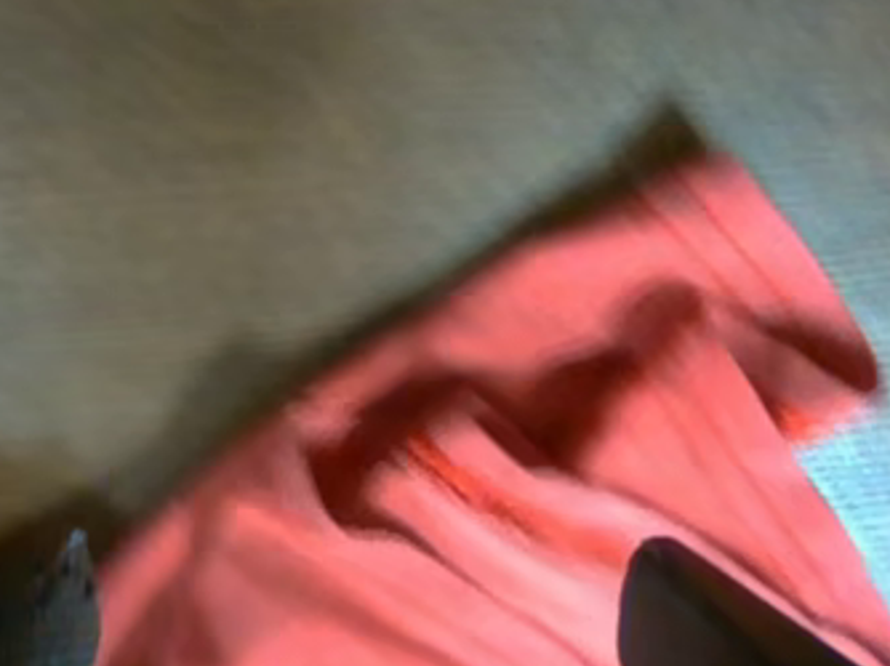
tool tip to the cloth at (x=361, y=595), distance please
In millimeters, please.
About 67 mm from the cloth at (x=361, y=595).
